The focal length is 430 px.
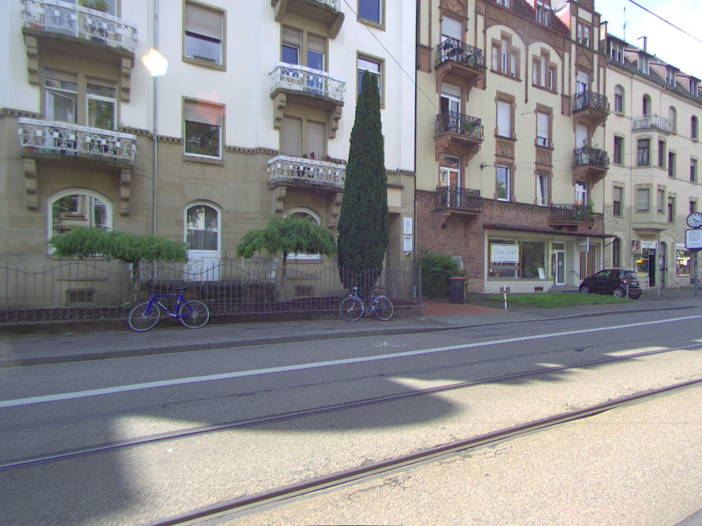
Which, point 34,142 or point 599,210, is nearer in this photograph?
point 34,142

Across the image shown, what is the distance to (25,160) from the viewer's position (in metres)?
12.5

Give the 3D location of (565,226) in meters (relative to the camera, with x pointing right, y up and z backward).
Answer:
(13.43, 2.21, -26.96)

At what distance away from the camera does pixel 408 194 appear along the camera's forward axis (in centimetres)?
2080

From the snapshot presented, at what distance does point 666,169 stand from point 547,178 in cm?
1577

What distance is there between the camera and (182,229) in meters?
16.1

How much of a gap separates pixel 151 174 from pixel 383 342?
11.0 m

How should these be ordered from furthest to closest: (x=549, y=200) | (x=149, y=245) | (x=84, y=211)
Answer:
1. (x=549, y=200)
2. (x=84, y=211)
3. (x=149, y=245)

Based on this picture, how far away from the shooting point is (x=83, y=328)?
29.8 feet

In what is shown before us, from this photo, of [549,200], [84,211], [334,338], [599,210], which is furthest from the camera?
[599,210]

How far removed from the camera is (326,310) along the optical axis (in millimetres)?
11980

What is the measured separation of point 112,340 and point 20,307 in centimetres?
500

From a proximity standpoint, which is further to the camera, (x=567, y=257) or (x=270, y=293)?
(x=567, y=257)

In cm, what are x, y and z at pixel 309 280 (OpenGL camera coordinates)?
(-171, -69, -1792)

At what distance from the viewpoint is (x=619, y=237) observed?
30.8m

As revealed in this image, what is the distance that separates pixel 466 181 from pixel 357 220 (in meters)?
11.9

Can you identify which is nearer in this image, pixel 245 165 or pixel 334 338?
pixel 334 338

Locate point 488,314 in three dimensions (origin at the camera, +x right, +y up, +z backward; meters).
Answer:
(4.45, -1.61, -13.97)

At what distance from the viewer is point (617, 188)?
101ft

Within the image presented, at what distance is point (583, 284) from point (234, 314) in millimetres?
21575

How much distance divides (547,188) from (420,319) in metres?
18.5

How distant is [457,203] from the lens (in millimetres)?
22990

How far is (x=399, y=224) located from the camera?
20539 mm
